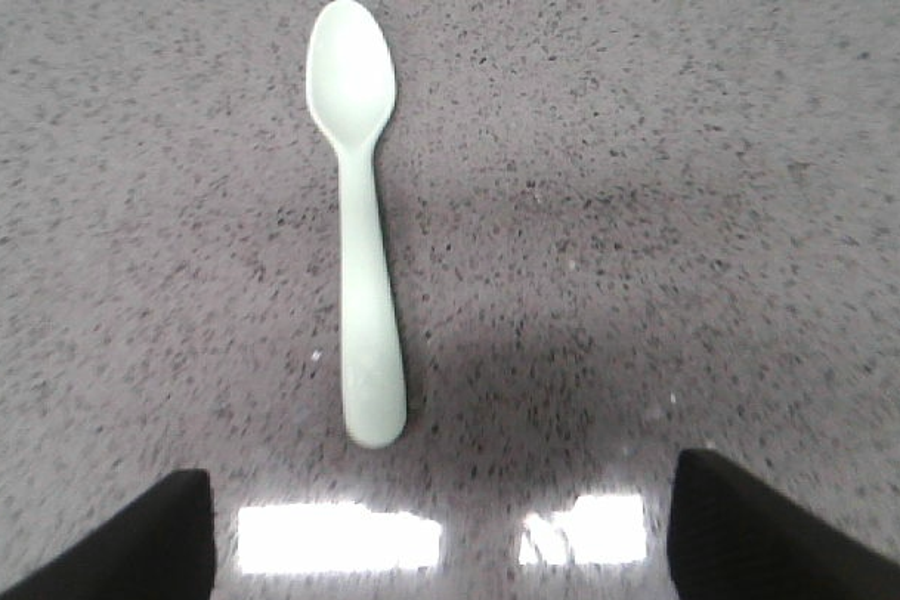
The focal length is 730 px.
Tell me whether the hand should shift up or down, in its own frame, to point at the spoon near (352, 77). up
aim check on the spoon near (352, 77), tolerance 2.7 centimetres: no
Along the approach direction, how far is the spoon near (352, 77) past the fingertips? approx. 17.6 centimetres
